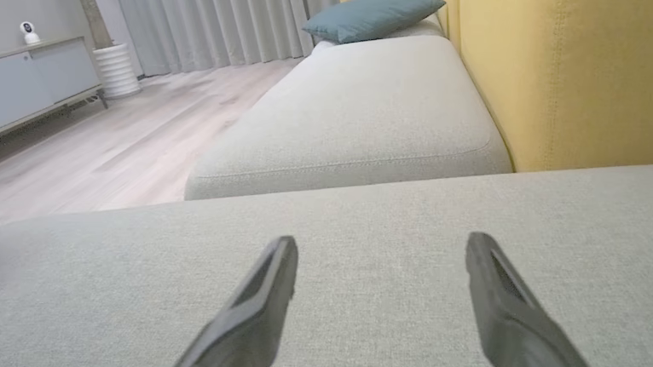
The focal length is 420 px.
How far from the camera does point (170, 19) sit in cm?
397.9

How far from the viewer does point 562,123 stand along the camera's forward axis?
538mm

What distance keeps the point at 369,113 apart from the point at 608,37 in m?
0.397

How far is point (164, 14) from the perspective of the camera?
397.0 centimetres

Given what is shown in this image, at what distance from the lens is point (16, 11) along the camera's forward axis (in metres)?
2.939

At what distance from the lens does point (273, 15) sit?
3.795 metres

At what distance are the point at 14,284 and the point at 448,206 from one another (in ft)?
1.430

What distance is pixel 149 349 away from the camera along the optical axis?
30.6 centimetres

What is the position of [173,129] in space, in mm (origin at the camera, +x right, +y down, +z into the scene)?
(-802, -279, 2353)

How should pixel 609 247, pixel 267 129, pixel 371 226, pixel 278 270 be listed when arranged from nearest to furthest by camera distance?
pixel 278 270 → pixel 609 247 → pixel 371 226 → pixel 267 129

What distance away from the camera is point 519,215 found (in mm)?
366

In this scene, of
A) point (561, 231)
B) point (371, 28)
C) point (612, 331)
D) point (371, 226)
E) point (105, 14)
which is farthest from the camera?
point (105, 14)

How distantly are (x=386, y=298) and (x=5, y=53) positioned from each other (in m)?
2.906

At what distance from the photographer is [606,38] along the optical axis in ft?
1.551

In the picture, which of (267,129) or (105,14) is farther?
(105,14)

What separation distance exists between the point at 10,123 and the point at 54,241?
2410mm

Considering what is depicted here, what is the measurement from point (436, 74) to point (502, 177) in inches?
23.65

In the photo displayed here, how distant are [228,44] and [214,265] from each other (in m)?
3.900

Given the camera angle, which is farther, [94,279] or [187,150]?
[187,150]

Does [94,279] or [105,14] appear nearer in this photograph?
[94,279]

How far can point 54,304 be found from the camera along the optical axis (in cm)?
38.4

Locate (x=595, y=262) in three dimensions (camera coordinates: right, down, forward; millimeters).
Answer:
(201, 59, 290)

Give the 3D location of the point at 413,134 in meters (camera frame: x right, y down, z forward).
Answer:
(0.142, -0.080, 0.685)
